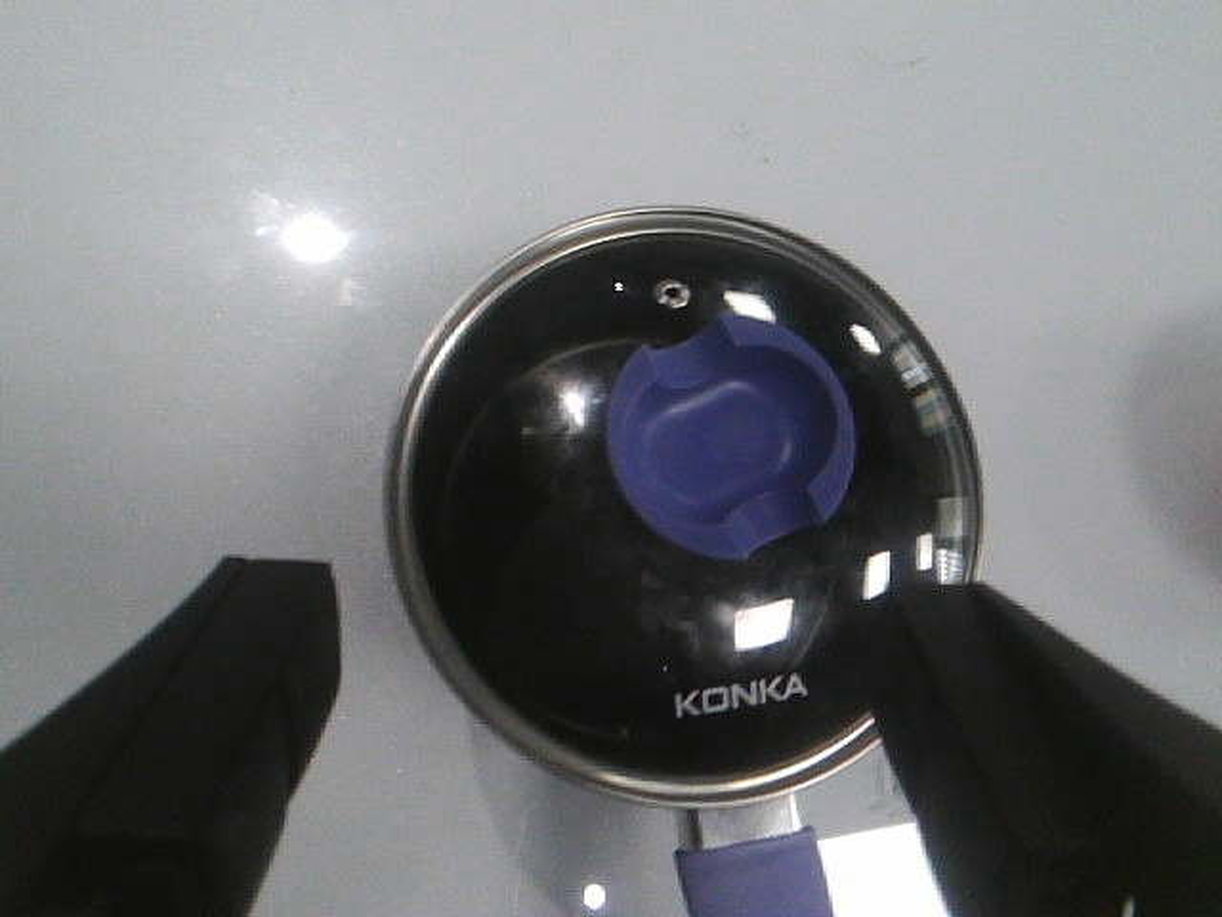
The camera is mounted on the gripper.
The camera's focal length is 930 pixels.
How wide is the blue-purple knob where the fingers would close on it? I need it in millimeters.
roughly 61 mm

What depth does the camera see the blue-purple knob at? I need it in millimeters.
roughly 230 mm

